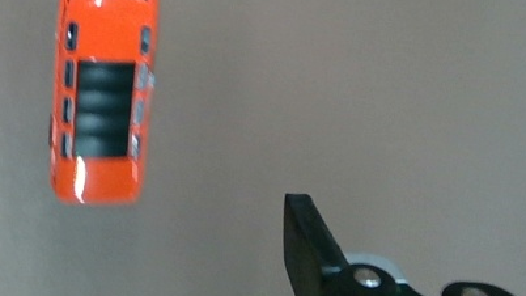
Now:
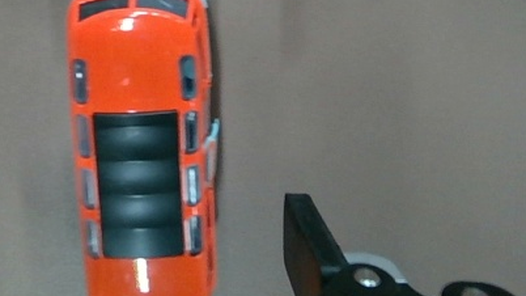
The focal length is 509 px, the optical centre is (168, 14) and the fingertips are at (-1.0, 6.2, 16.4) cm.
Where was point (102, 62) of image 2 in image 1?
[89, 25]
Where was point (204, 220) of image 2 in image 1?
[142, 136]
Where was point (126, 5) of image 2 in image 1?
out of view
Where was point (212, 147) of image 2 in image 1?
[150, 88]
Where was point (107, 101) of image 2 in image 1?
[89, 52]
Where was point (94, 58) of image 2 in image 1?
[83, 22]
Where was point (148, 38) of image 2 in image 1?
[122, 12]
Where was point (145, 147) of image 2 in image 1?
[110, 84]
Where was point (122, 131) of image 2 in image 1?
[95, 72]
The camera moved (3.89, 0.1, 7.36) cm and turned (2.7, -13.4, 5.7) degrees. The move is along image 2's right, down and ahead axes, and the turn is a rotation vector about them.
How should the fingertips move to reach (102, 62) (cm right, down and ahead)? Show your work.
Match in image 1: (89, 25)
Lens distortion: small
With the camera's turn undone = (89, 25) rotated by (-2.7, 13.4, -5.7) degrees = (211, 51)
Disparity in x = 211 − 102 = 109 px
Pixels from centre = 211 − 168 = 43 px
Depth = (focal length × move right − pixels from centre × move ahead) / disparity = (509 × 3.89 − 43 × 7.36) / 109 = (1980.01 − 316.48) / 109 = 1663.53 / 109 = 15.3 cm
Right of the camera = (x − centre x) × depth / focal length = (102 − 168) × 15.3 / 509 = -2.0 cm
Down from the camera = (y − centre y) × depth / focal length = (62 − 14) × 15.3 / 509 = 1.4 cm
From the fingertips = (right, down, depth) − fingertips = (-2.0, 1.4, 15.3) − (-1.0, 6.2, 16.4) = (-1.0, -4.8, -1.1) cm
Would the fingertips close on that exact spot? no
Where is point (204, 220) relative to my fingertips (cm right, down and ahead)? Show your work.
Match in image 1: (142, 136)
Lens distortion: small
With the camera's turn undone = (142, 136) rotated by (-2.7, 13.4, -5.7) degrees = (276, 160)
Disparity in x = 276 − 204 = 72 px
Pixels from centre = 276 − 168 = 108 px
Depth = (focal length × move right − pixels from centre × move ahead) / disparity = (509 × 3.89 − 108 × 7.36) / 72 = (1980.01 − 794.88) / 72 = 1185.13 / 72 = 16.5 cm
Right of the camera = (x − centre x) × depth / focal length = (204 − 168) × 16.5 / 509 = 1.2 cm
Down from the camera = (y − centre y) × depth / focal length = (220 − 14) × 16.5 / 509 = 6.7 cm
From the fingertips = (right, down, depth) − fingertips = (1.2, 6.7, 16.5) − (-1.0, 6.2, 16.4) = (2.2, 0.5, 0.1) cm
Would the fingertips close on that exact spot? maybe
